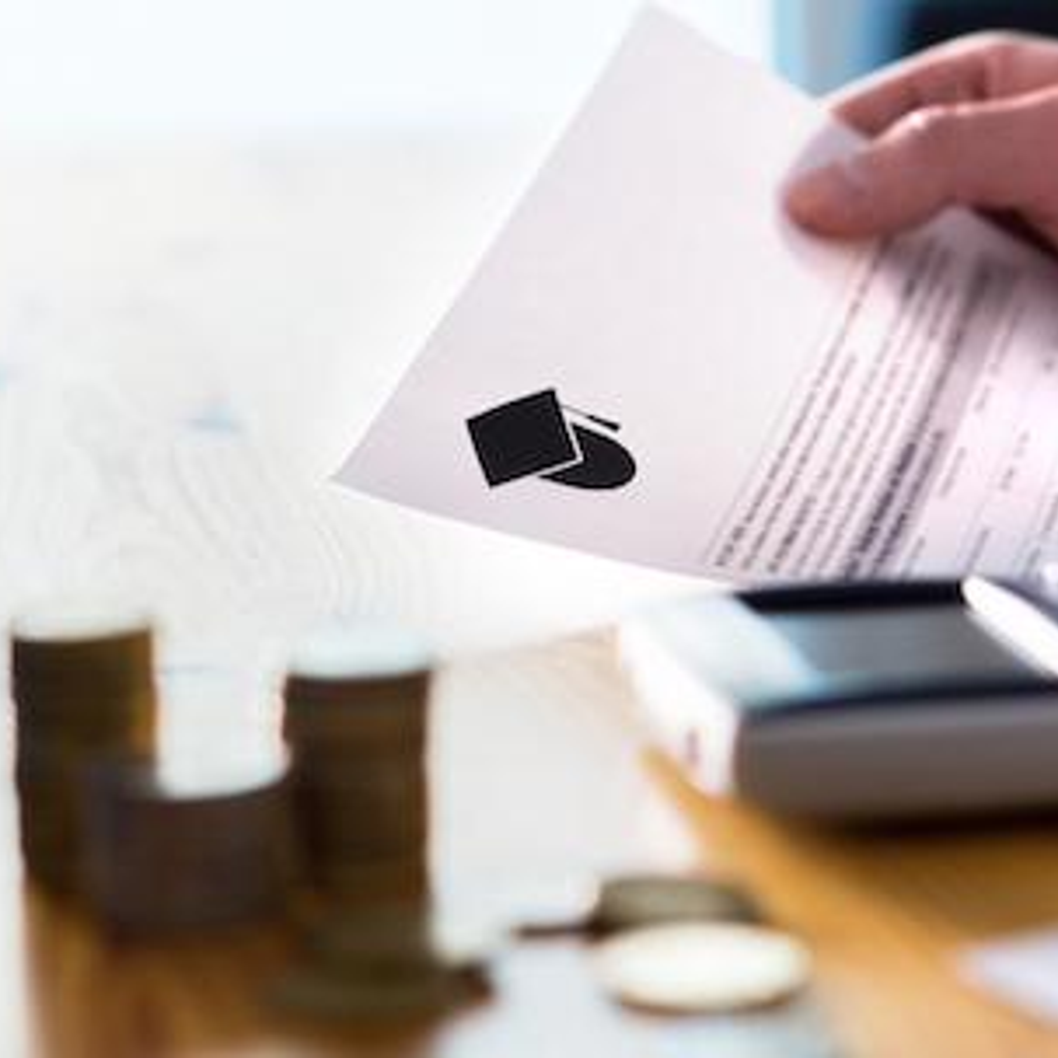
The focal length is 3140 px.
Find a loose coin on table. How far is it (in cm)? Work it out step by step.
Location: (703, 965)
Opposite edges: (598, 965), (808, 965)
Apparent size = 808 − 598 = 210 px
Real size ≈ 2.4 cm
Distance = focal length × real size ÷ apparent size = 3140 × 2.4 ÷ 210 = 35.9 cm
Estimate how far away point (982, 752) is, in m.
0.400
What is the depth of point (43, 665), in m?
0.396
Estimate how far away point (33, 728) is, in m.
0.398
